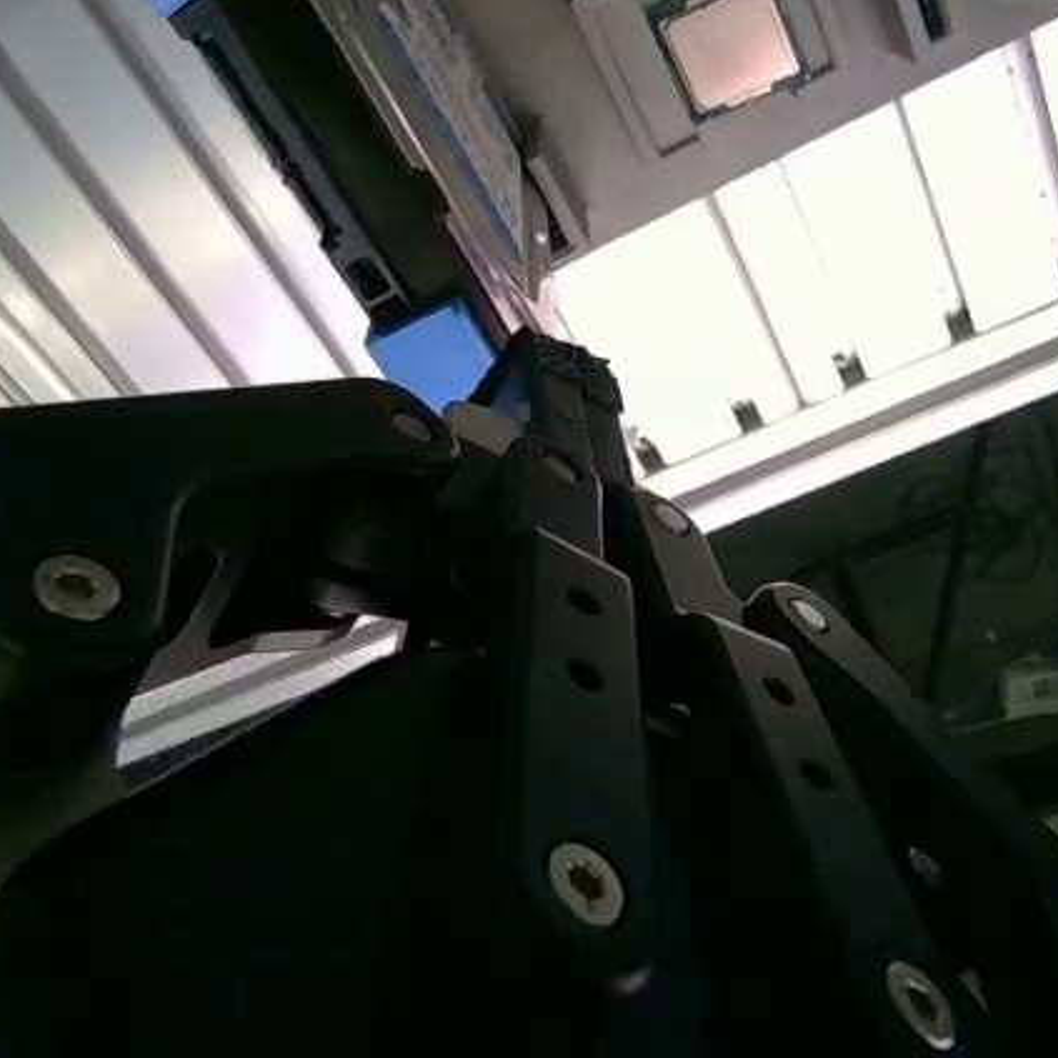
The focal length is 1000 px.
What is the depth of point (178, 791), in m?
0.067
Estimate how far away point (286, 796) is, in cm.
6.9
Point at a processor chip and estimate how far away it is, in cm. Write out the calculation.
Location: (726, 38)
Endpoints: (675, 65), (784, 22)
Span in pixels = √((784 − 675)² + (65 − 22)²) = 117 px
Physical span ≈ 3.2 cm
Depth = focal length × physical span ÷ span in pixels = 1000 × 3.2 ÷ 117 = 27.4 cm
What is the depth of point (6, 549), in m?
0.073
